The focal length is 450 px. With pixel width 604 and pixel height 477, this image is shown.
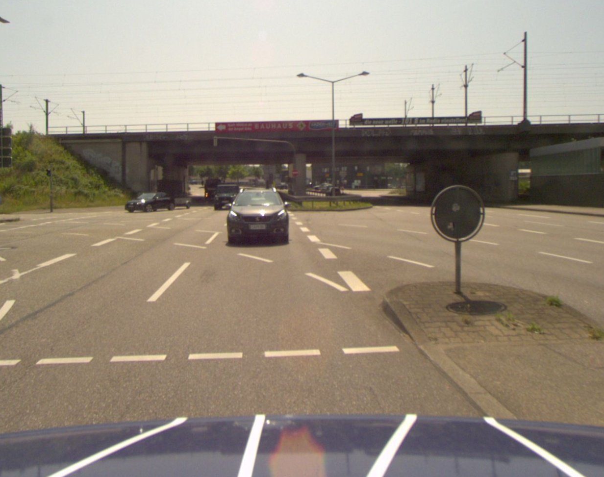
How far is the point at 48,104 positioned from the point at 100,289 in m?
68.7

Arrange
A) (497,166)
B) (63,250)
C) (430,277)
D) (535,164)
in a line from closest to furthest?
(430,277) < (63,250) < (535,164) < (497,166)

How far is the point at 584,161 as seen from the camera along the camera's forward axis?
34.6 metres

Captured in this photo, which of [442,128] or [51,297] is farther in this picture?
[442,128]

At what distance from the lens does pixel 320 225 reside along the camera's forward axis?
18944 millimetres

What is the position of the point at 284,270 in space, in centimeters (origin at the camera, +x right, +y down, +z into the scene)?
(-41, 61, 901)

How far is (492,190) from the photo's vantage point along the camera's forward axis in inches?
1825

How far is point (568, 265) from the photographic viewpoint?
10.0 meters

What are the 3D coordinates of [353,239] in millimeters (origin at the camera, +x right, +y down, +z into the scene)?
(1470, 5, 13875)

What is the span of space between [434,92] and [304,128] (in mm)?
26919

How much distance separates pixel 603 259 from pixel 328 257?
6.24 metres

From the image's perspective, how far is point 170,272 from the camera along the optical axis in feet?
29.1

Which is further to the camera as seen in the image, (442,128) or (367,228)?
(442,128)

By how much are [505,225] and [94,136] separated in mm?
38701

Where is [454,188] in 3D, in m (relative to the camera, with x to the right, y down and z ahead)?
(17.76, -6.15, 54.51)

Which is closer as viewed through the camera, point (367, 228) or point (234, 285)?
point (234, 285)

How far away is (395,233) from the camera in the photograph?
1601 centimetres

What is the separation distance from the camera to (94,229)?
58.4ft

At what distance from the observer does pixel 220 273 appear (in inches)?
348

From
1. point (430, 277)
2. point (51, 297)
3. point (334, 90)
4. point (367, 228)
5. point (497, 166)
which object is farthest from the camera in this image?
point (497, 166)

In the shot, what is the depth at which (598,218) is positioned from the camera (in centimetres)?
2684

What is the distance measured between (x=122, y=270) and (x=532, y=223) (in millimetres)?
19511

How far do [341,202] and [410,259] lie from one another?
2480cm
